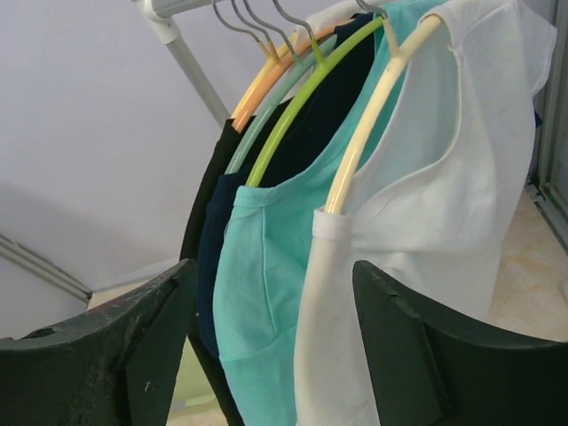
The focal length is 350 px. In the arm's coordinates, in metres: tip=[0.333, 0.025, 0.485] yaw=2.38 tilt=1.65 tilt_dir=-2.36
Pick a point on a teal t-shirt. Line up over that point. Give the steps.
Teal t-shirt: at (264, 253)
Spot straight below the gripper: (339, 346)
Offset right in the image ≈ -0.044 m
Offset up in the image ≈ 0.074 m
Image right, in the arm's axes = (cos(yaw), sin(yaw)) = (cos(2.38), sin(2.38)) = (-0.724, 0.690)
Image up, in the arm's axes = (-sin(yaw), cos(yaw)) = (-0.690, -0.724)
Move = offset right * image right + offset up * image up = -0.044 * (-0.724, 0.690) + 0.074 * (-0.690, -0.724) = (-0.019, -0.084) m
Goal = tip + move = (0.333, 0.025) + (-0.019, -0.084) = (0.314, -0.059) m
Distance to move = sqrt((-0.019)^2 + (-0.084)^2) = 0.086 m
Already lined up (within 0.02 m)? 0.086 >= 0.02, so no
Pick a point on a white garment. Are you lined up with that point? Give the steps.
White garment: at (432, 200)
Spot straight below the gripper: (339, 346)
Offset right in the image ≈ 0.084 m
Offset up in the image ≈ 0.109 m
Image right, in the arm's axes = (cos(yaw), sin(yaw)) = (cos(2.38), sin(2.38)) = (-0.724, 0.690)
Image up, in the arm's axes = (-sin(yaw), cos(yaw)) = (-0.690, -0.724)
Move = offset right * image right + offset up * image up = 0.084 * (-0.724, 0.690) + 0.109 * (-0.690, -0.724) = (-0.136, -0.021) m
Goal = tip + move = (0.333, 0.025) + (-0.136, -0.021) = (0.197, 0.004) m
Distance to move = sqrt((-0.136)^2 + (-0.021)^2) = 0.138 m
Lined up (within 0.02 m)? 0.138 >= 0.02, so no
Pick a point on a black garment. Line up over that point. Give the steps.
Black garment: at (326, 108)
Spot straight below the gripper: (339, 346)
Offset right in the image ≈ 0.026 m, after correcting for the viewing angle (in raw pixels, the point is left of the landing spot)
Offset up in the image ≈ 0.180 m
Image right, in the arm's axes = (cos(yaw), sin(yaw)) = (cos(2.38), sin(2.38)) = (-0.724, 0.690)
Image up, in the arm's axes = (-sin(yaw), cos(yaw)) = (-0.690, -0.724)
Move = offset right * image right + offset up * image up = 0.026 * (-0.724, 0.690) + 0.180 * (-0.690, -0.724) = (-0.143, -0.112) m
Goal = tip + move = (0.333, 0.025) + (-0.143, -0.112) = (0.190, -0.087) m
Distance to move = sqrt((-0.143)^2 + (-0.112)^2) = 0.182 m
Already lined up (within 0.02 m)? 0.182 >= 0.02, so no
